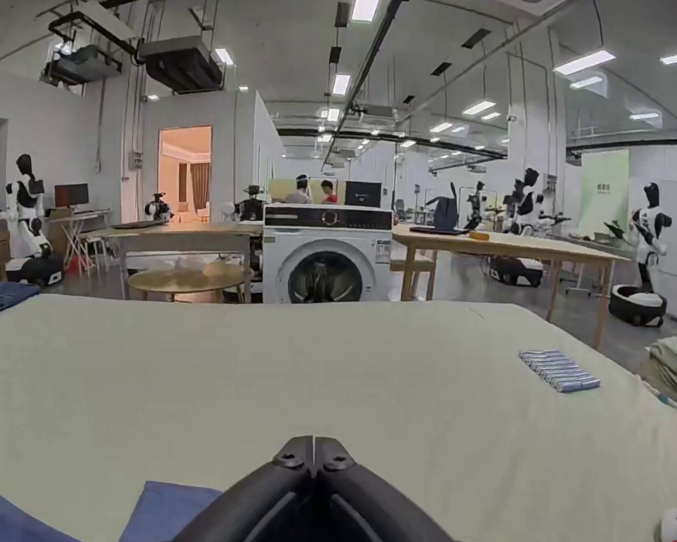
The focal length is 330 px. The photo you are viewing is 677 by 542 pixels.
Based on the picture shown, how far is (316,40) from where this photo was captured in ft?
23.576

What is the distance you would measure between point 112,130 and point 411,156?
6.965 metres

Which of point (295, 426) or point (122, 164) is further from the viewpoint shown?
point (122, 164)

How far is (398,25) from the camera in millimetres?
6264

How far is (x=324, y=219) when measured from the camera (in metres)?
1.448

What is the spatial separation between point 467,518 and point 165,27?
8096mm

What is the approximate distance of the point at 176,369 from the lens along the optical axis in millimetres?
545

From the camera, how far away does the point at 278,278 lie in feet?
4.909

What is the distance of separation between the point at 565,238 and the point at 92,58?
25.957ft

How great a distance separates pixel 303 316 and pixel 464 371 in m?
0.449

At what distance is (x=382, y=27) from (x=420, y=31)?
3362 mm

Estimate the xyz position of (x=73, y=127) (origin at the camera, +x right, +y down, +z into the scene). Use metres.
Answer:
(-4.669, -2.722, 4.240)

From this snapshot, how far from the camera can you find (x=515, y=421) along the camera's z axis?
44.4 centimetres

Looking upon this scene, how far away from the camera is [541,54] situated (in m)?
5.184

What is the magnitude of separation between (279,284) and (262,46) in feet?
28.145

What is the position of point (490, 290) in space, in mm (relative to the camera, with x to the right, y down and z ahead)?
(1977, 226, 3968)

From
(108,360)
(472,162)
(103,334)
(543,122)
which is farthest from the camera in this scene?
(472,162)

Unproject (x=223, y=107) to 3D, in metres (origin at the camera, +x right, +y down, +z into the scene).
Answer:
(-2.190, -3.280, 5.707)

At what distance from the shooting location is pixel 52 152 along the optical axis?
3.809 m

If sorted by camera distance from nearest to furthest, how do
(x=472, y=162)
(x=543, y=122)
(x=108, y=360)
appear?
(x=108, y=360) < (x=543, y=122) < (x=472, y=162)

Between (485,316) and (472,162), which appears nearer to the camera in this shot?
(485,316)

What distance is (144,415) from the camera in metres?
0.399
